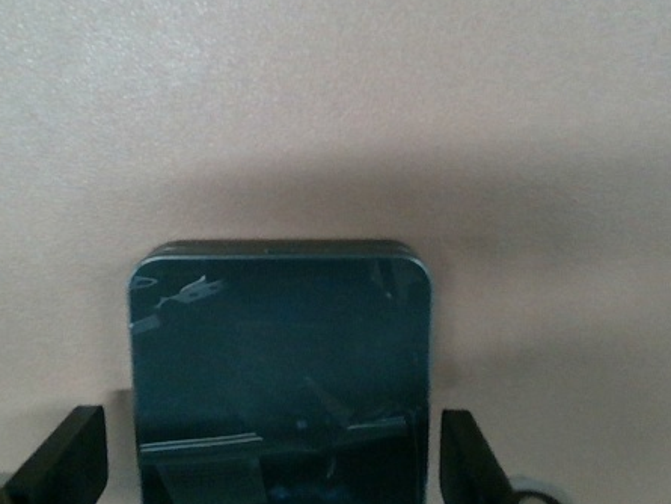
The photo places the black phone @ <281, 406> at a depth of 14 cm.
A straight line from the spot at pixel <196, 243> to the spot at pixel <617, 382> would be 12 cm long.
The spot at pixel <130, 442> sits 16 cm from the camera.
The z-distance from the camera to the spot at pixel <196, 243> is 15 cm.
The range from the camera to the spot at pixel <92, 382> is 16 cm.
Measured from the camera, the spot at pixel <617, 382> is 16 cm away.
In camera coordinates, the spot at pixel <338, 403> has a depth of 14 cm.
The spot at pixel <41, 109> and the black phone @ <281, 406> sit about 9 cm from each other.
